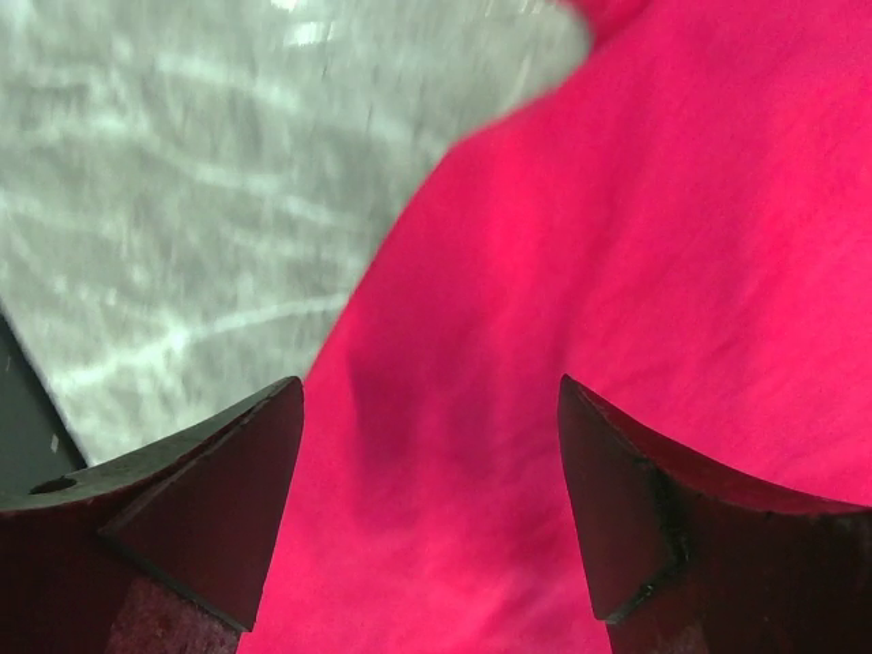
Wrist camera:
Moving straight along its axis, the tool tip reaches the level of the red cloth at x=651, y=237 after 4.6 centimeters.
Centering the tool tip on the red cloth calls for a sideways translation of 6.9 centimeters right.
